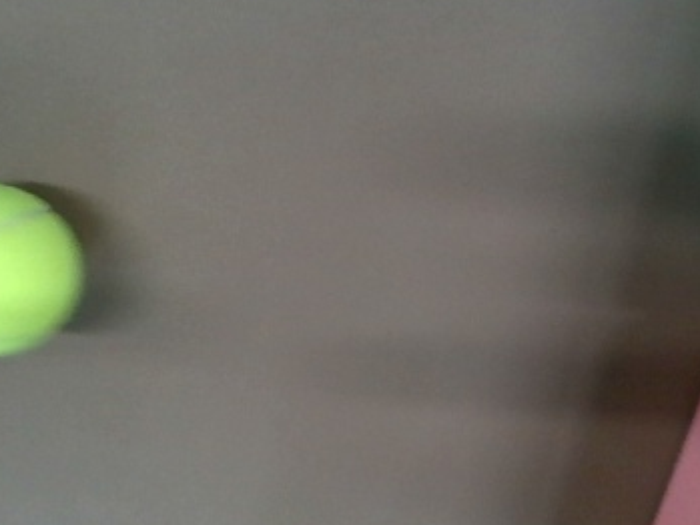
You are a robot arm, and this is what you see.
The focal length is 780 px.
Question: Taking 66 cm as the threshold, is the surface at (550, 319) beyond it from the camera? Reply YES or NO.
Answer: NO.

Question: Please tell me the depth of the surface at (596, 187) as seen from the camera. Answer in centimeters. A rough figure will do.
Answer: Estimated at 32 cm.

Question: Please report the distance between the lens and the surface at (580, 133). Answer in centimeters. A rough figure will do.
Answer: Looks like 31 cm.

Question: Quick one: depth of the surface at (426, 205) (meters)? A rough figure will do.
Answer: Somewhere near 0.32 m.

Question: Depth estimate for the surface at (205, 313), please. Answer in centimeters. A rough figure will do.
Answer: About 35 cm from the camera.

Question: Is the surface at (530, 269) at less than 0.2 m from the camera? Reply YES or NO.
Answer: NO.

